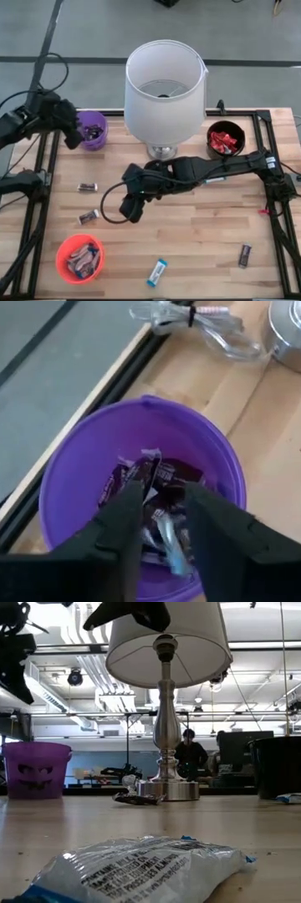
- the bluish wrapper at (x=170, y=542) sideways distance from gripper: 17 millimeters right
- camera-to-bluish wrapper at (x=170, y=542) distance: 245 millimeters
